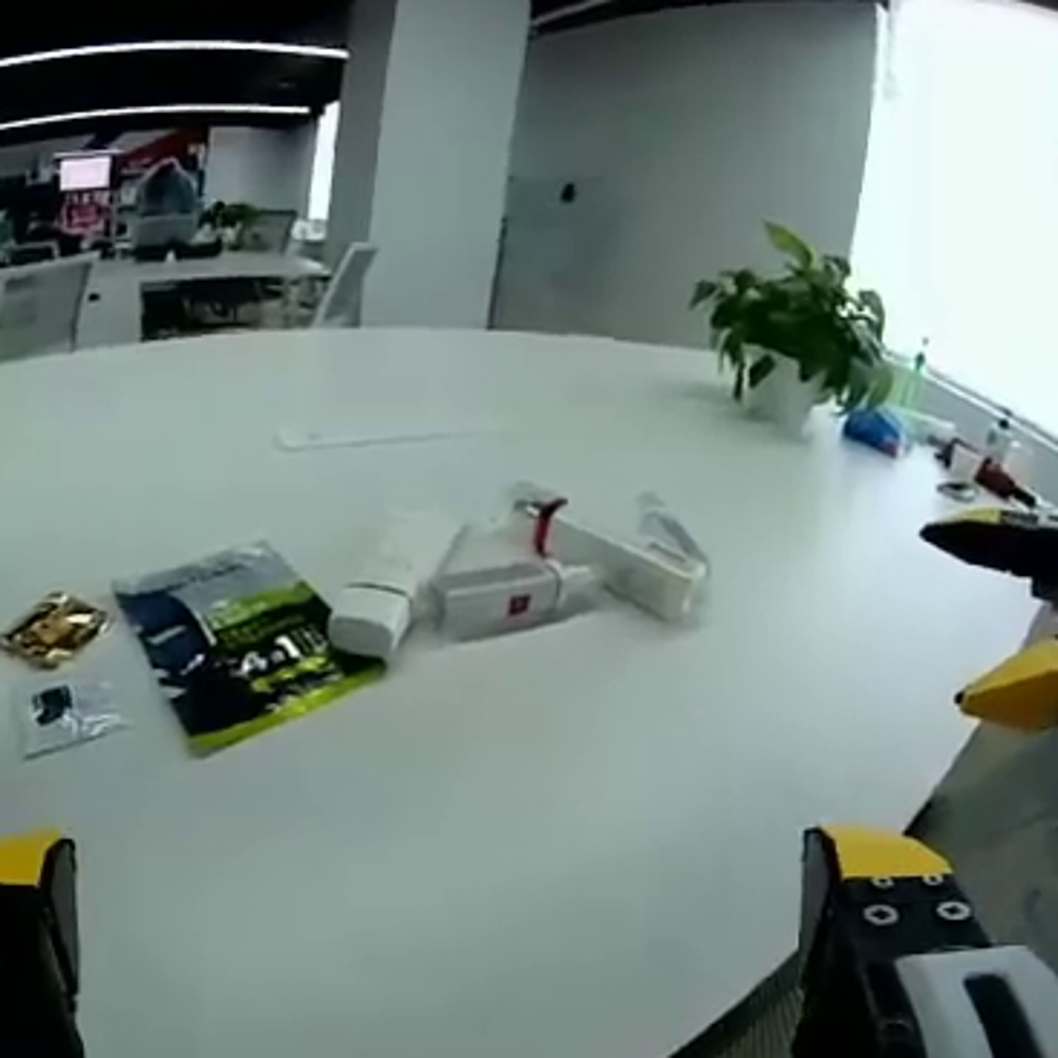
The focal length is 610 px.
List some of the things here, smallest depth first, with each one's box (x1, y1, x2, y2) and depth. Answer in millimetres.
small white packet: [14, 677, 130, 758]; 274 mm
white bottle: [329, 510, 461, 660]; 337 mm
green potted plant: [692, 222, 891, 432]; 849 mm
blue object: [842, 406, 905, 455]; 978 mm
office chair: [308, 242, 378, 329]; 1993 mm
office chair: [236, 210, 297, 254]; 3475 mm
computer monitor: [58, 153, 112, 193]; 3666 mm

